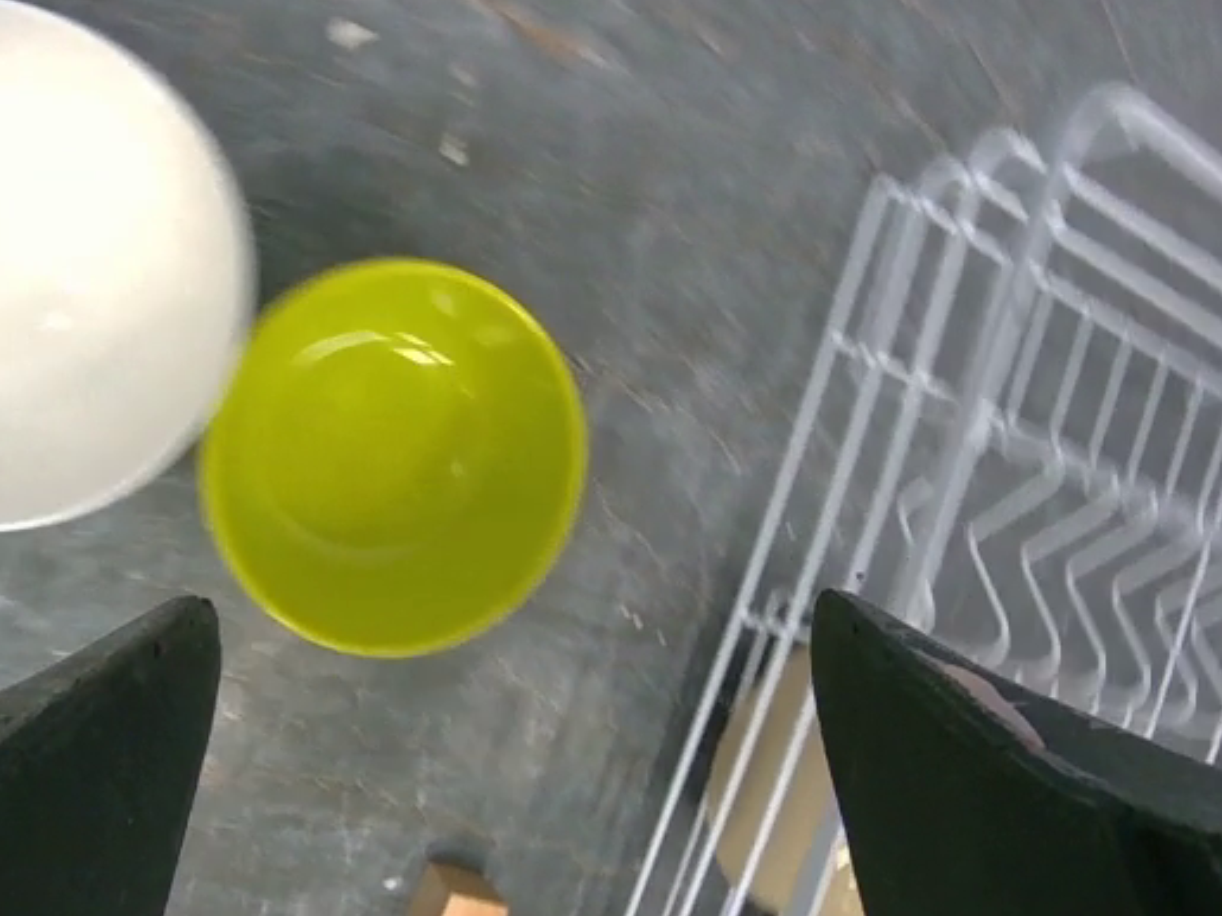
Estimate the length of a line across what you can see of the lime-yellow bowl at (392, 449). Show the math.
Actual size ≈ 11.2 cm
Edges: (315, 639), (481, 281)
Apparent size = √((481 - 315)² + (639 - 281)²) = 395 px
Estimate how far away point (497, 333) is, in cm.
31.0
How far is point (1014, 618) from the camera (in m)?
0.487
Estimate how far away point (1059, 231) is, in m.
0.456
